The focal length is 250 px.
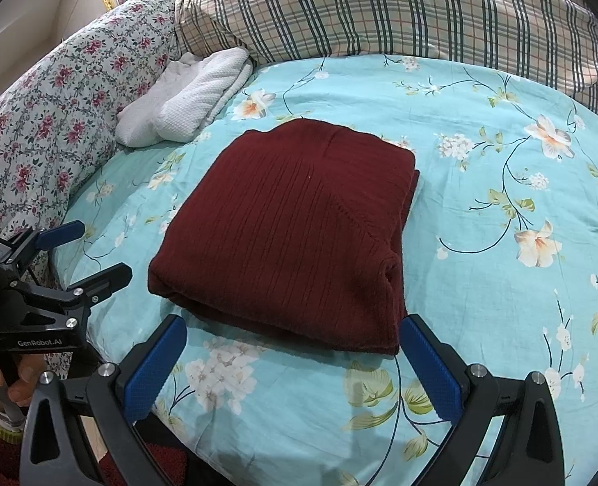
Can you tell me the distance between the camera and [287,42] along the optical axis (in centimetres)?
47.8

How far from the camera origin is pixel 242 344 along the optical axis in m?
0.207

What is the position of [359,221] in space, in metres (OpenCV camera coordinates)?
(0.047, -0.017, 0.191)

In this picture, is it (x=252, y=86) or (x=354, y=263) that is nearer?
(x=354, y=263)

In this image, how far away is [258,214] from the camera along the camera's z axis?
20.7cm

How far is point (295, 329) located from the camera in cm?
17.3

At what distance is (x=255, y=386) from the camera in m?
0.183

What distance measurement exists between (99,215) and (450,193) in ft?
2.063

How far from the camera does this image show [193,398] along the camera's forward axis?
0.184 metres

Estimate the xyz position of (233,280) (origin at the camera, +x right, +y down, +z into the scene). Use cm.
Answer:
(-4.9, 2.8, 18.4)

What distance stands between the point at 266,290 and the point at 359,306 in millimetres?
66

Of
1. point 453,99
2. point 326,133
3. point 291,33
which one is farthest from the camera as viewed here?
point 291,33

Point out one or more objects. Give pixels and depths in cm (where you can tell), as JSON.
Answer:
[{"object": "turquoise flowered bedsheet", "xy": [480, 203], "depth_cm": 24.2}, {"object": "floral pillow", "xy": [61, 109]}, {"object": "plaid quilt", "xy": [398, 14]}, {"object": "folded white towel", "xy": [188, 101], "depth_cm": 46.2}, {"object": "dark red ribbed sweater", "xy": [295, 228], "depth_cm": 19.8}]

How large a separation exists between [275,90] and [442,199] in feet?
1.380

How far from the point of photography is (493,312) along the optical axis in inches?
6.35

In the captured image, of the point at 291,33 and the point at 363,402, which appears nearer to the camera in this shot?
the point at 363,402

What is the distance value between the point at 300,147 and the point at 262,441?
293 mm

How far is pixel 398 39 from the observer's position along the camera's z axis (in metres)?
0.374
